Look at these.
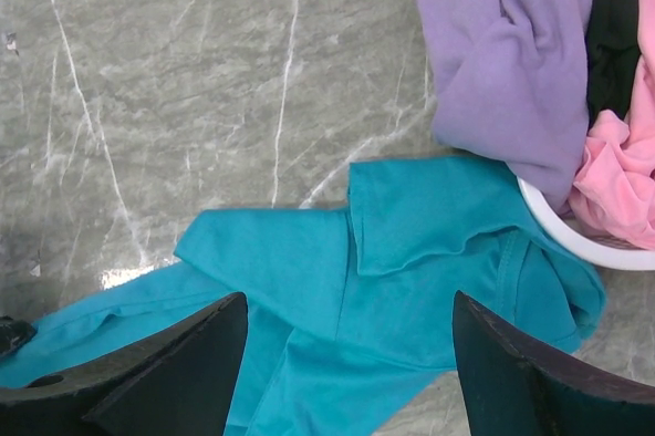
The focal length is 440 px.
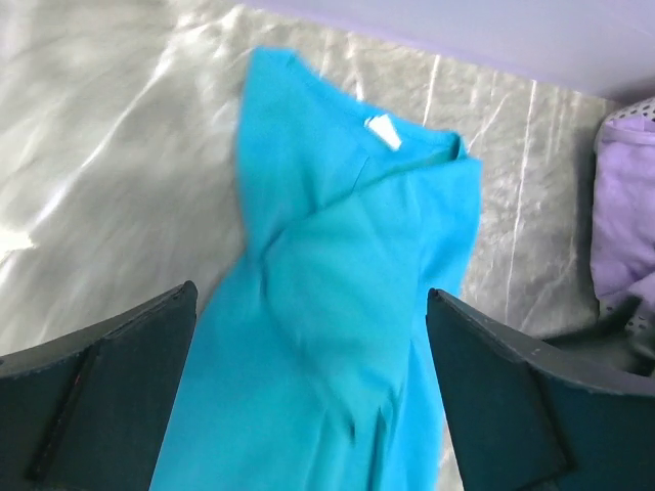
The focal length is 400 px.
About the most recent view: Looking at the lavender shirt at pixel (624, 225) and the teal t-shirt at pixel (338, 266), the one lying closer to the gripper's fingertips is the teal t-shirt.
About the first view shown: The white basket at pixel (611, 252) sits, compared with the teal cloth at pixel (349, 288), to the right in the photo.
